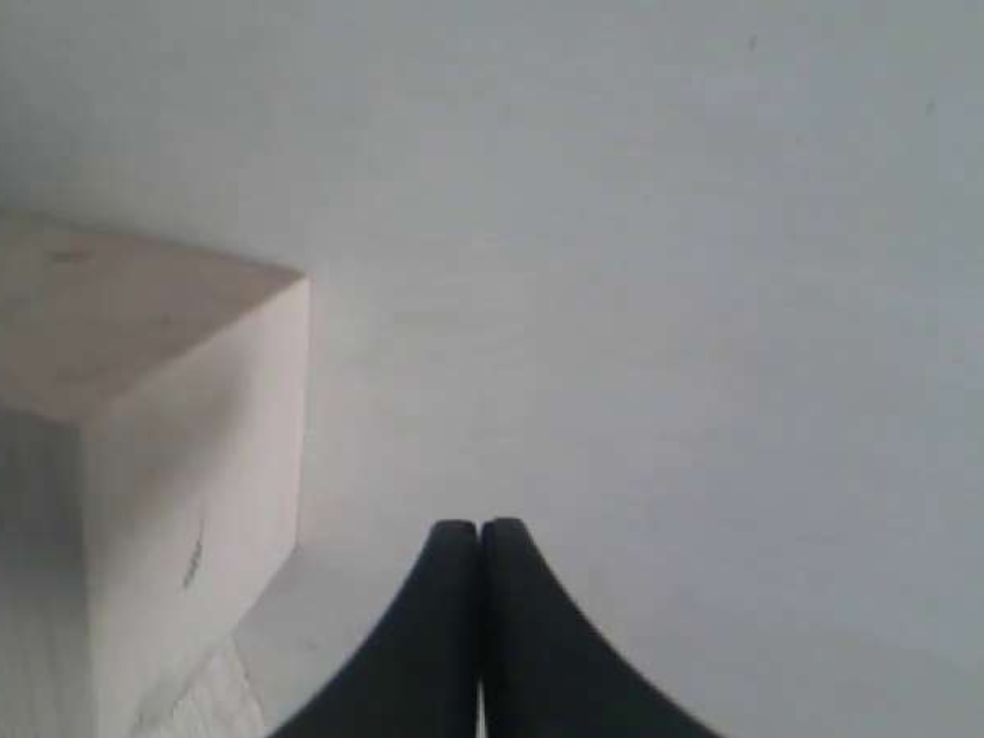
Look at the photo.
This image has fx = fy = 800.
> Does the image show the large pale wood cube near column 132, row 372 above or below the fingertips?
above
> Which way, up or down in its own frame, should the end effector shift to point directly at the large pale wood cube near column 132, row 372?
up
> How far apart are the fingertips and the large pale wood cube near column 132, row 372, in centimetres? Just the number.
6.6
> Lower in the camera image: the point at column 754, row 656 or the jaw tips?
the point at column 754, row 656
